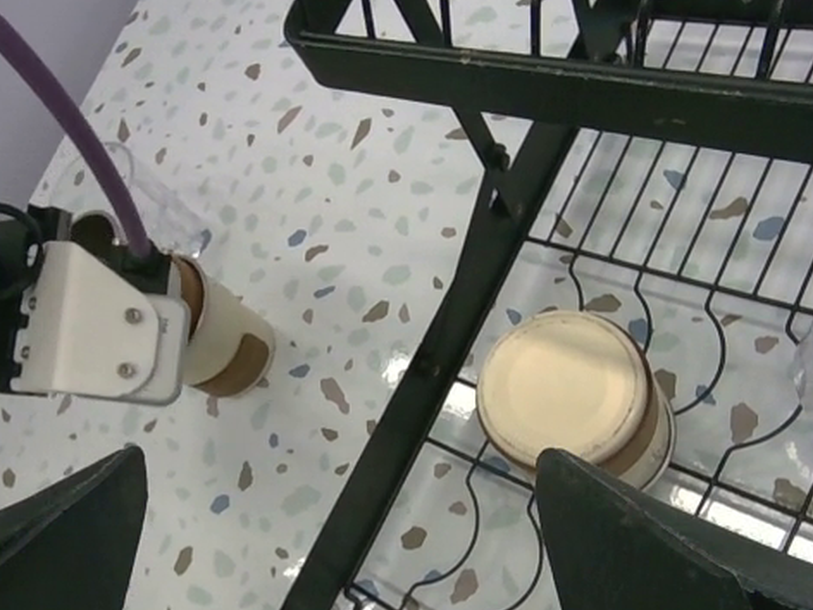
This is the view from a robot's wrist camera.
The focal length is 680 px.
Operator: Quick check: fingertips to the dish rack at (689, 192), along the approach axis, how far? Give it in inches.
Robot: 9.3 inches
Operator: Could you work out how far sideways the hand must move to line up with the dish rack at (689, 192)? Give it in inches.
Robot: 7.5 inches to the right
